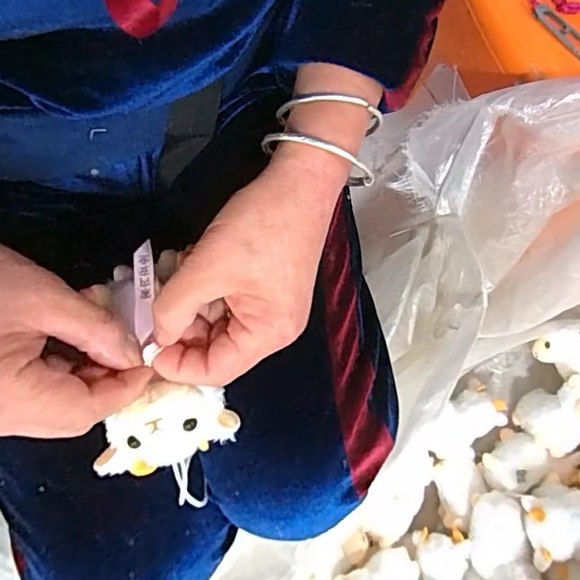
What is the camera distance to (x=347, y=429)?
326 millimetres

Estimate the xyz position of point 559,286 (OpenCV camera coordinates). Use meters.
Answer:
(0.271, -0.005, 0.498)

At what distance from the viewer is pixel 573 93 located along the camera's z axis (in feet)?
1.336

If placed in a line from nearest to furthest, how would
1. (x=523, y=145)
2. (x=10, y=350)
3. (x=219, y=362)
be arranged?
1. (x=10, y=350)
2. (x=219, y=362)
3. (x=523, y=145)

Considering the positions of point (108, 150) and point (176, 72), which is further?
point (108, 150)

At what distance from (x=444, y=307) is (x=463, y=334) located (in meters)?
0.065

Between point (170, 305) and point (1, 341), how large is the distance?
7.1cm

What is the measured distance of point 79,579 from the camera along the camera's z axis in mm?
319

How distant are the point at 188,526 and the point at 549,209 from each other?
42.2cm

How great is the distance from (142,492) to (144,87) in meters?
0.230

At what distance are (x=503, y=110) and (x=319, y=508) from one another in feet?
1.145

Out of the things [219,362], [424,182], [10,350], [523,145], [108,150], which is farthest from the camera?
[424,182]

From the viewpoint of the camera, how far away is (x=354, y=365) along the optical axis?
1.125 ft

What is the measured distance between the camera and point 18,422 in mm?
260

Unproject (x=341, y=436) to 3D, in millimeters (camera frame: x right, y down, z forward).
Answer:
(33, 81, 322)

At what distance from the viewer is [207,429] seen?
31.5 cm

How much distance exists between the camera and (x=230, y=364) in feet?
0.931

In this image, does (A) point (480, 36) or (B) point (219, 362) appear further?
(A) point (480, 36)

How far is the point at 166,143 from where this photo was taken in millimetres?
372

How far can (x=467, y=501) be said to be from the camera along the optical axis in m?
0.694

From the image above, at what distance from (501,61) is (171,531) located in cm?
49.2

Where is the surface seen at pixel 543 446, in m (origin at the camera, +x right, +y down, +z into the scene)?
(0.334, 0.198, 0.690)
